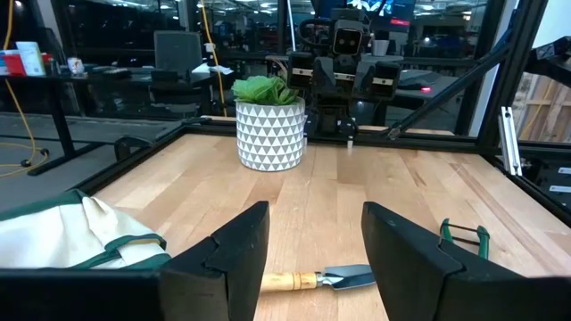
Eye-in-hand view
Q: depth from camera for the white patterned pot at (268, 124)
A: I'd estimate 516 mm.
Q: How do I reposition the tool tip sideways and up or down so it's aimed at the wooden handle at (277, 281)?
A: You'd go 22 mm left and 155 mm down.
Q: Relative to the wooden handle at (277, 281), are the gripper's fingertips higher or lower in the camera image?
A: The gripper's fingertips are higher in the camera image.
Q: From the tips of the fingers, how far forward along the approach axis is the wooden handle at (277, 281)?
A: 135 mm or so.
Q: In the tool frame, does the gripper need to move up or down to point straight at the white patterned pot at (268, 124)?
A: It's down.
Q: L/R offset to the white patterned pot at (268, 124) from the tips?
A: It comes to 46 mm left.
